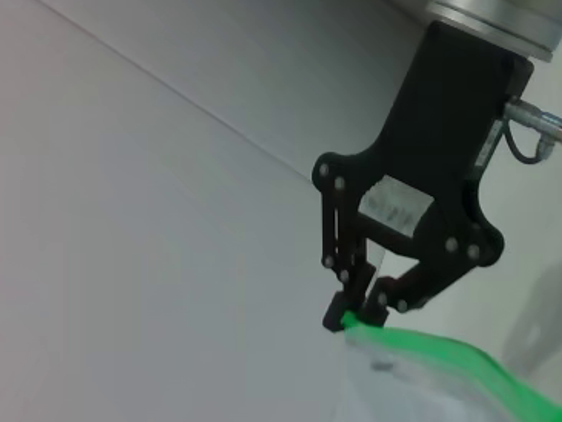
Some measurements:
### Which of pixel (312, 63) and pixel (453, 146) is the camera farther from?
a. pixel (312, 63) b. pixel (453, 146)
a

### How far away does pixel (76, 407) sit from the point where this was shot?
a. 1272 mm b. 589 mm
b

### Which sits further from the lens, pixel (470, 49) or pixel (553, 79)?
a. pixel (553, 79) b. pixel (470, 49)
a

